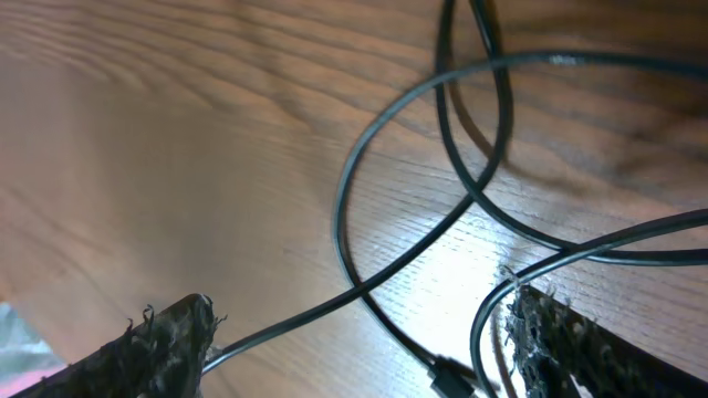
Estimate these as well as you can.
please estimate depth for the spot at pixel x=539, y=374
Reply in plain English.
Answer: Looking through the camera, the spot at pixel x=539, y=374 is about 7.2 cm away.
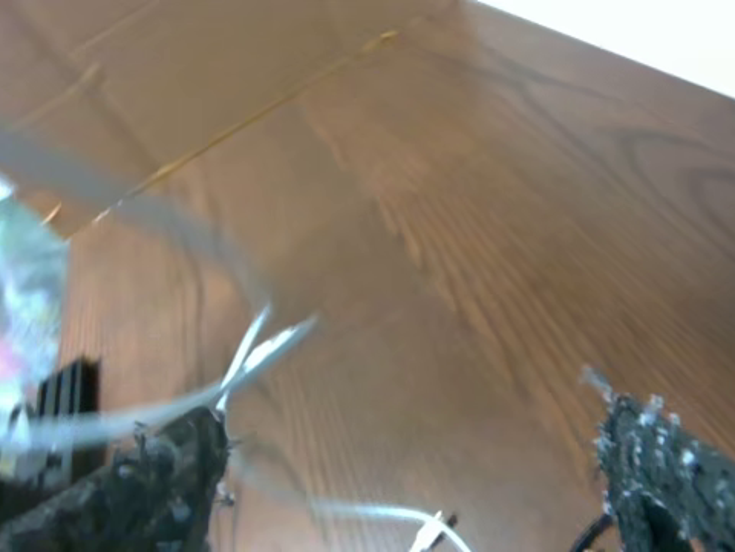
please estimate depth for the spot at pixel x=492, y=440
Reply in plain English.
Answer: Looking through the camera, the spot at pixel x=492, y=440 is about 36.2 cm away.
